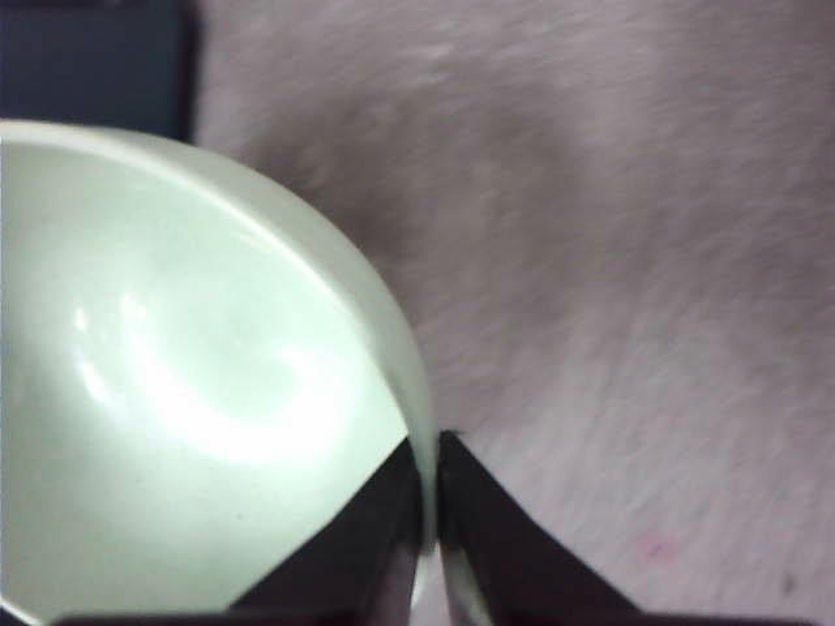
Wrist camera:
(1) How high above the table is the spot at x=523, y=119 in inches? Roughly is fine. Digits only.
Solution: 0
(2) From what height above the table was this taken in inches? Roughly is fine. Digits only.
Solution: 8
